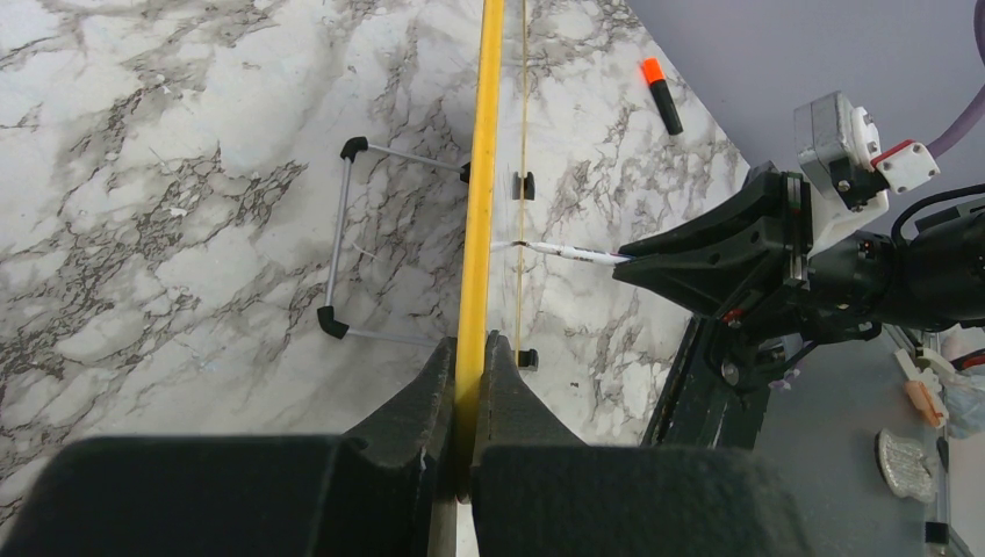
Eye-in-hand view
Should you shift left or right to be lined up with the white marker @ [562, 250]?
Hmm, right.

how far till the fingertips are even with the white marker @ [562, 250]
Still 24.5 cm.

